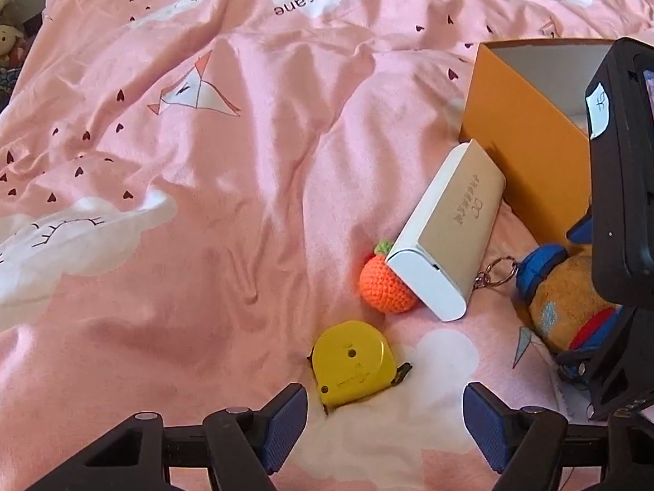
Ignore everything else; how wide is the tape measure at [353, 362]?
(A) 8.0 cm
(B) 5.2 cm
B
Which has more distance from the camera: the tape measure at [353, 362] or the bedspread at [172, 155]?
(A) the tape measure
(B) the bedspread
B
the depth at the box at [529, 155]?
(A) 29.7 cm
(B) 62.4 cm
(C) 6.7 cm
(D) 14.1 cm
A
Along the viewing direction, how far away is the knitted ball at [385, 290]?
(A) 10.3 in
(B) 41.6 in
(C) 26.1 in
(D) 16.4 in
A
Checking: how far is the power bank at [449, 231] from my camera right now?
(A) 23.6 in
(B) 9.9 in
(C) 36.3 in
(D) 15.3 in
B
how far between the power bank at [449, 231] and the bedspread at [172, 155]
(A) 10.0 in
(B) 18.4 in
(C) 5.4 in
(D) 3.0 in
A
